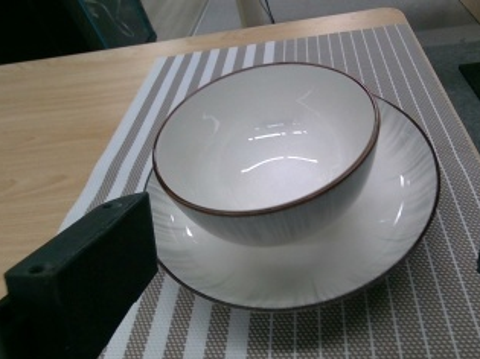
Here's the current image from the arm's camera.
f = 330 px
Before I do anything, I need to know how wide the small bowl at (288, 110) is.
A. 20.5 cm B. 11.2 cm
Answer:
B
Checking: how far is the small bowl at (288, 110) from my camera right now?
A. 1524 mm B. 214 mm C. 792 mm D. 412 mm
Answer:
B
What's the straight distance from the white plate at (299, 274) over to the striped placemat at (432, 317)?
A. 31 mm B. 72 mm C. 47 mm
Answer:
B
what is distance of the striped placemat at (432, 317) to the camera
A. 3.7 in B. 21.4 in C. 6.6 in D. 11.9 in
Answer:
C
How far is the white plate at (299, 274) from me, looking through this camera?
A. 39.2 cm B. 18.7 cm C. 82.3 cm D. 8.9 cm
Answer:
B
